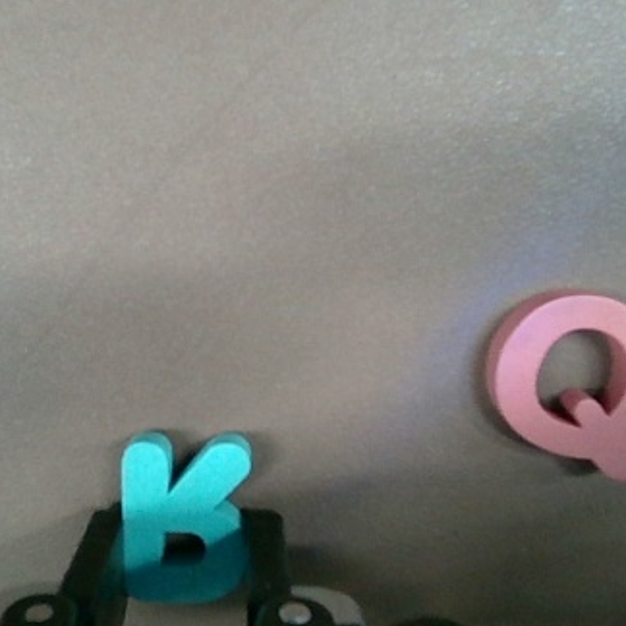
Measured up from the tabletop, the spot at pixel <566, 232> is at 0 mm.
